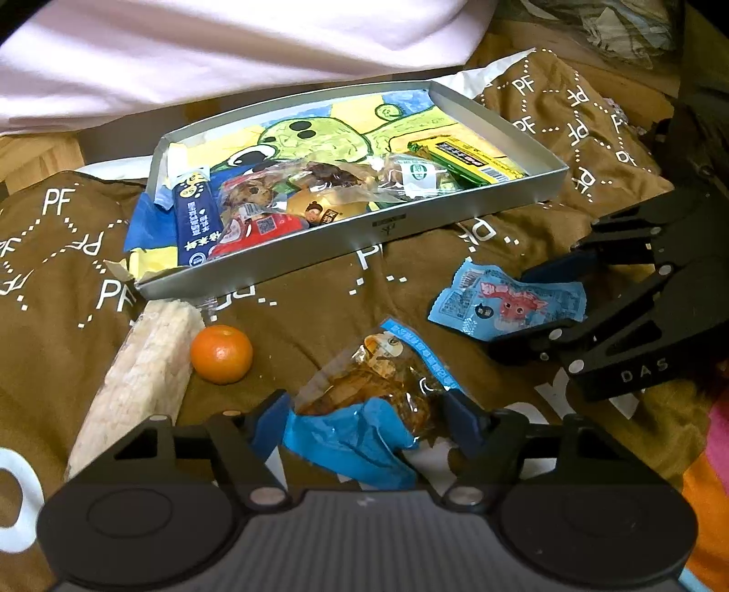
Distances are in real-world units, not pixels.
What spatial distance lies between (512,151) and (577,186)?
8.3cm

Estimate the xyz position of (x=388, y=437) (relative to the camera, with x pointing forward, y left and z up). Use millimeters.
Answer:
(129, -9, -49)

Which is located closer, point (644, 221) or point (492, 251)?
point (644, 221)

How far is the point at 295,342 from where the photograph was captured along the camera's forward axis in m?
0.184

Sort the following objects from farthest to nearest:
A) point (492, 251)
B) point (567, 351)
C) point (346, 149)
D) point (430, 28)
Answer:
point (430, 28), point (346, 149), point (492, 251), point (567, 351)

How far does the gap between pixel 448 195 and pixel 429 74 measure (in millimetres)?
350

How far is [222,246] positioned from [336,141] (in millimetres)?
198

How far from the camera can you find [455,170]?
26.3 cm

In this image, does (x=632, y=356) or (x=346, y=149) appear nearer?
(x=632, y=356)

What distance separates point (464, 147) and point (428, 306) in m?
0.184

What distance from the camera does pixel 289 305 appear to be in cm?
20.0

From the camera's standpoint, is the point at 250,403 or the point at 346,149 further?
the point at 346,149

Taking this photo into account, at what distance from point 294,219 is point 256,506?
170mm

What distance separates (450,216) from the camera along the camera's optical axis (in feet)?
0.780

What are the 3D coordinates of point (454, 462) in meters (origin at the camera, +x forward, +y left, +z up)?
(0.125, -0.036, -0.060)

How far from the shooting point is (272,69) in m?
0.314

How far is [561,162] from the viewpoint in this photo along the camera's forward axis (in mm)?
244

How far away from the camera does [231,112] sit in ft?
1.059

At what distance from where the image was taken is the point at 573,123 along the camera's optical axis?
298 mm

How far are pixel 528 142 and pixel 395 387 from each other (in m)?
0.280

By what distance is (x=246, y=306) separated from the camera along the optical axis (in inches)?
7.84

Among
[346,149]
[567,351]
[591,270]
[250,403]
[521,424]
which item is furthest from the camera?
[346,149]

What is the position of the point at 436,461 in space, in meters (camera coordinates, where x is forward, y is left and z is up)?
(0.127, -0.028, -0.059)
